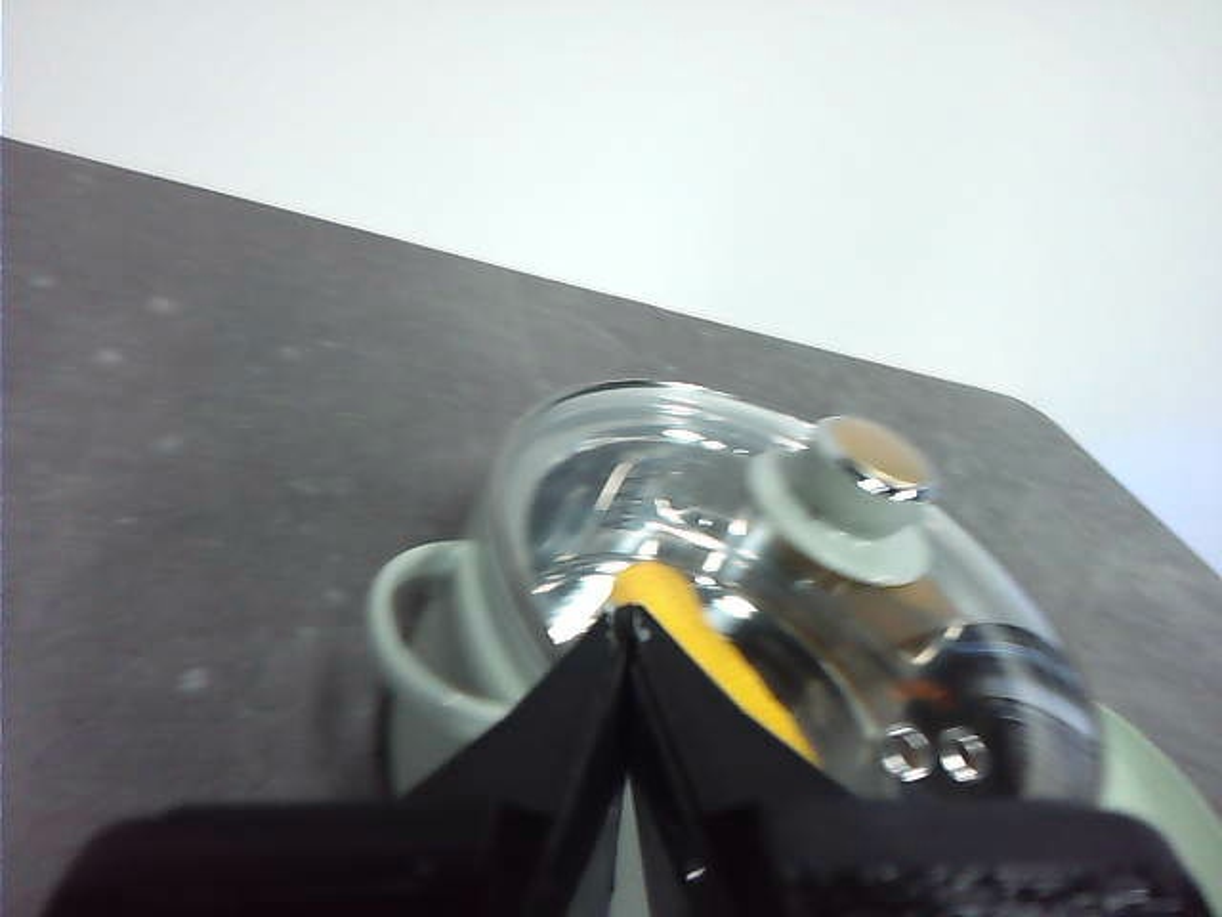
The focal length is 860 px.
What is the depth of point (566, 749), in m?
0.088
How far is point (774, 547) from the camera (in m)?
0.301
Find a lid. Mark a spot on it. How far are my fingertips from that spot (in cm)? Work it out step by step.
Where the fingertips would meet: at (624, 634), depth ≈ 13.3 cm
Lid: at (927, 679), depth ≈ 35.2 cm
Ahead = object depth − fingertip depth = 35.2 − 13.3 = 21.9 cm
Right of the fingertips ≈ 12.2 cm
Down from the fingertips ≈ 6.2 cm
Distance = √(ahead² + right² + down²) = √(21.9² + 12.2² + 6.2²) = 25.8 cm
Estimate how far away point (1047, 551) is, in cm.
74.7
